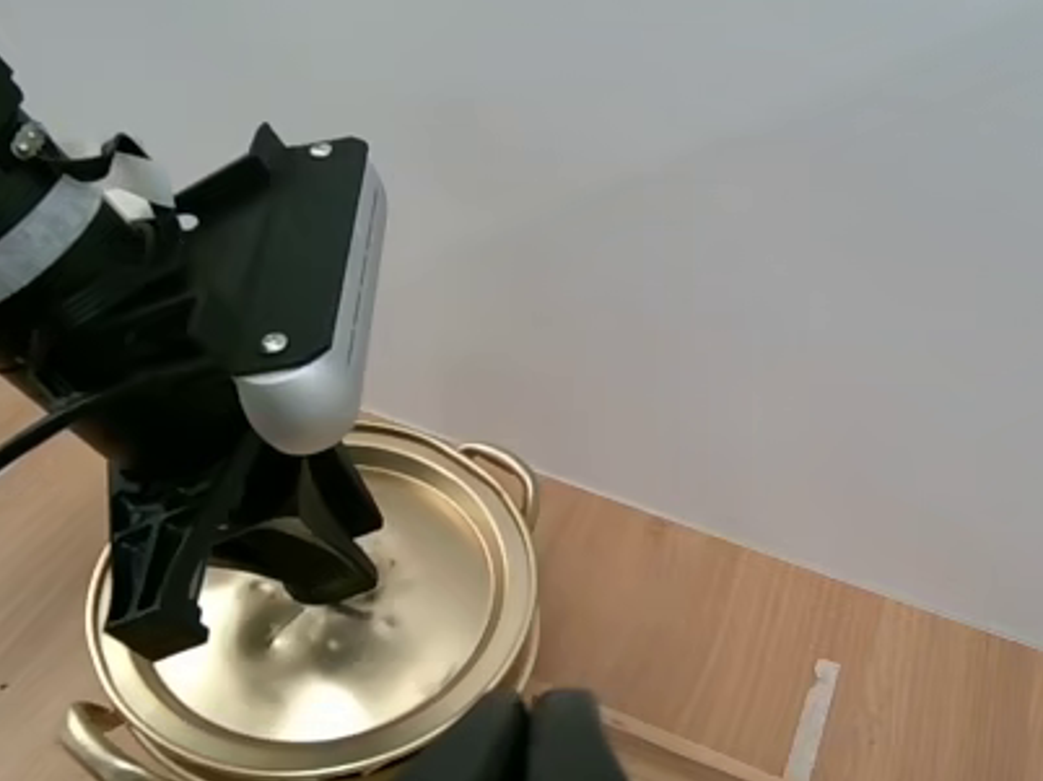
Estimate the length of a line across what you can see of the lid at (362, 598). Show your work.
True size ≈ 17.3 cm
Opposite edges: (128, 718), (531, 513)
Size in the image = √((531 − 128)² + (718 − 513)²) = 452 px
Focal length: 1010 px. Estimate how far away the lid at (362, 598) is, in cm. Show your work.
Depth = focal length × true size / size in the image = 1010 × 17.3 / 452 = 38.7 cm
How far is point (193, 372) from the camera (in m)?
0.289
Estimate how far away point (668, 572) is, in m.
0.543
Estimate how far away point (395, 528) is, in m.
0.435
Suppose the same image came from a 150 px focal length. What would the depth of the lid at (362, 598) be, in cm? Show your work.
Depth = focal length × true size / size in the image = 150 × 17.3 / 452 = 5.7 cm
